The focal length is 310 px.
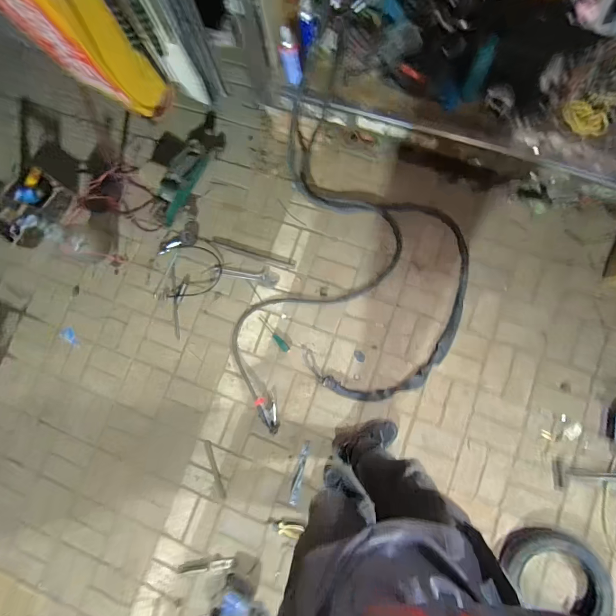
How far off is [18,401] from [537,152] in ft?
7.404

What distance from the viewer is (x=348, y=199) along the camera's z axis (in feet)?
4.344

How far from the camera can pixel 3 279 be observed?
4.701ft

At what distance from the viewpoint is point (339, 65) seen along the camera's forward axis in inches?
42.68

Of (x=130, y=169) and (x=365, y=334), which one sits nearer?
(x=365, y=334)

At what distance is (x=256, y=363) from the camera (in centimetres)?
127.6

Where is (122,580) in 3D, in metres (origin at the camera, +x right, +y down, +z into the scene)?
(-0.731, 1.073, 1.213)

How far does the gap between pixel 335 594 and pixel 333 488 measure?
0.783m

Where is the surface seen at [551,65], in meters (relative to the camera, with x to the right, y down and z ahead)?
(0.725, -0.723, 0.916)

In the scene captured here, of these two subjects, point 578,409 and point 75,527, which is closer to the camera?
point 578,409

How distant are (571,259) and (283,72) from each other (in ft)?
4.221

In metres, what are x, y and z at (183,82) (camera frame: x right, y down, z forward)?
(-0.414, -0.746, 1.019)

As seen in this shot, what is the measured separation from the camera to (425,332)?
122.6 centimetres

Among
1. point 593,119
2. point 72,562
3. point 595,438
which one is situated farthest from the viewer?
point 72,562

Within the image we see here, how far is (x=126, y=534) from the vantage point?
124.7 cm

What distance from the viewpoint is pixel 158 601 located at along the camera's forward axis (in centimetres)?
118.5

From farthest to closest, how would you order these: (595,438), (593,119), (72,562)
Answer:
1. (72,562)
2. (595,438)
3. (593,119)

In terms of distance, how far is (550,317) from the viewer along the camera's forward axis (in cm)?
120.2

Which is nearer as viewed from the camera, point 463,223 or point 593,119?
point 593,119

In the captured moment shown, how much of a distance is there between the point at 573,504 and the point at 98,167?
92.72 inches

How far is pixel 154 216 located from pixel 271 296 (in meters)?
0.644

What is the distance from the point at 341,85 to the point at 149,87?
650 mm

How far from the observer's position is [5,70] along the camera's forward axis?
151.9 centimetres
